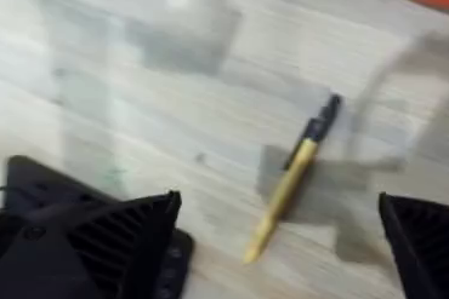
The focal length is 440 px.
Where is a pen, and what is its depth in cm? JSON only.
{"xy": [319, 125], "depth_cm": 30.4}
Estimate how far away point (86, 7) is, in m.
0.364
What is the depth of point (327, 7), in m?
0.296
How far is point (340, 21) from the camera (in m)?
0.294
